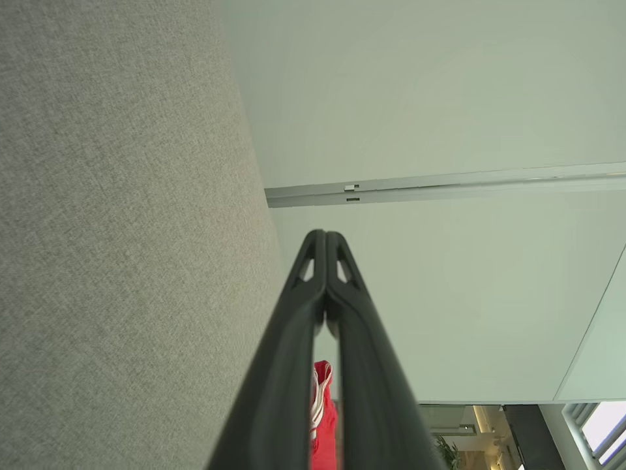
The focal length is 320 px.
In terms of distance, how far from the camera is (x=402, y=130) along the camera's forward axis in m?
0.706

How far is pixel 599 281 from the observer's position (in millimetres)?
922

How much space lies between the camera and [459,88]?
0.648 m

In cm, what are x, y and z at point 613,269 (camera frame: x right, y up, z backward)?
(87.2, -10.2, -89.0)

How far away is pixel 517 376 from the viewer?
3.949 ft

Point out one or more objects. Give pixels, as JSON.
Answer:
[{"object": "garment", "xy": [323, 418]}]

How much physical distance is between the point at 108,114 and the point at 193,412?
21.7cm

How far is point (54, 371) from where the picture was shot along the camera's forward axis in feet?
0.470

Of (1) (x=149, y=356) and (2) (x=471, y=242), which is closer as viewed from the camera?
(1) (x=149, y=356)

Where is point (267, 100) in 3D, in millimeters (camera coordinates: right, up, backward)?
(-98, 297, -691)

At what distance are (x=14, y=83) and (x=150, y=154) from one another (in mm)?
82

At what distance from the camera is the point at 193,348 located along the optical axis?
246 millimetres

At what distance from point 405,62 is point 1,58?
0.657 m

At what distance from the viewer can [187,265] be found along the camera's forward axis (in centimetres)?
24.2

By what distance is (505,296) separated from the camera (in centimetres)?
98.3

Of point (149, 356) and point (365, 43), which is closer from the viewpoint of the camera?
point (149, 356)

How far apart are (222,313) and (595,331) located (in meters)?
1.296
